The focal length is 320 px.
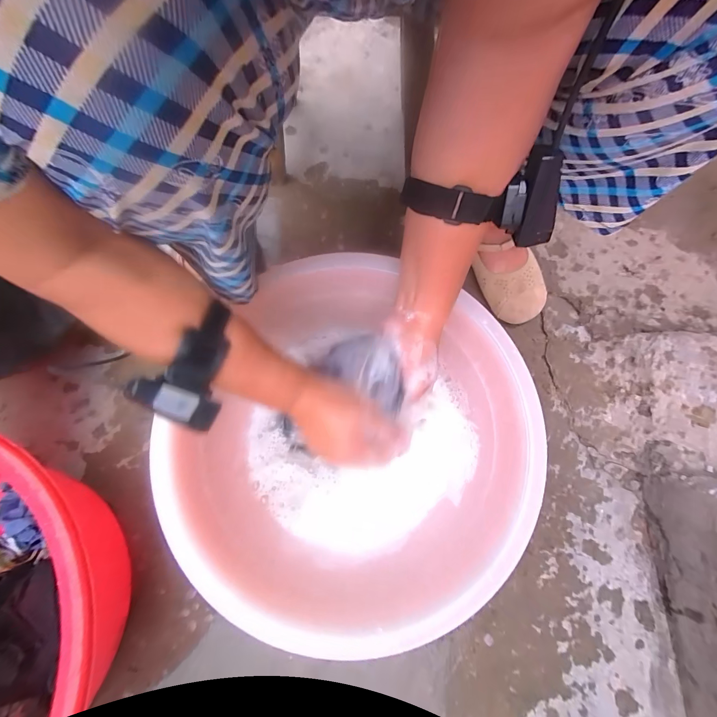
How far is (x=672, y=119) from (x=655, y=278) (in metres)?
0.422

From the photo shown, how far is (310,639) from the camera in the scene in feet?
0.947

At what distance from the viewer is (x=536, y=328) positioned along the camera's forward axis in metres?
0.525

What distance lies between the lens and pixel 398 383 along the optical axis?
31.9 centimetres

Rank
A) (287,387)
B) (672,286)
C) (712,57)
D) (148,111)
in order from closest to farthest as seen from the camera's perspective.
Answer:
(148,111) < (712,57) < (287,387) < (672,286)

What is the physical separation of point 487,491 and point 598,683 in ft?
1.061

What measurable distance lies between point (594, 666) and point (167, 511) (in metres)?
0.559

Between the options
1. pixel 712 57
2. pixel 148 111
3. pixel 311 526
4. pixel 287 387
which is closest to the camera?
pixel 148 111

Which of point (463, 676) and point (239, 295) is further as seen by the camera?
point (463, 676)

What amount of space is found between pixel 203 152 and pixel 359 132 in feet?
1.986

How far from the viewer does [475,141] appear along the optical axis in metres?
0.228

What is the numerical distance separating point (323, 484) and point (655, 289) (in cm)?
59.3

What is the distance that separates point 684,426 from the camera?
44.9 cm

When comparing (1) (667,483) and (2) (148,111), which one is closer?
(2) (148,111)

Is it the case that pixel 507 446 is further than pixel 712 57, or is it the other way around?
pixel 507 446

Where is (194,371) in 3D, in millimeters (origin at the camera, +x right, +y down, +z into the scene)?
(-143, 12, 282)

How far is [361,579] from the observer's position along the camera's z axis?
1.116 ft

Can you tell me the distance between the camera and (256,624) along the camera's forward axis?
29.2 cm

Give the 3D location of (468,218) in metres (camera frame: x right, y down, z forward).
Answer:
(0.088, -0.111, 0.257)

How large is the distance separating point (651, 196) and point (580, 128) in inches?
3.50

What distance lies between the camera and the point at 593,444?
47.9 centimetres

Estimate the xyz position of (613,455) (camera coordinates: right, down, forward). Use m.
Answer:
(0.370, 0.141, 0.469)

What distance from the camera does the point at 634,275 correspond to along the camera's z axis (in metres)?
0.520
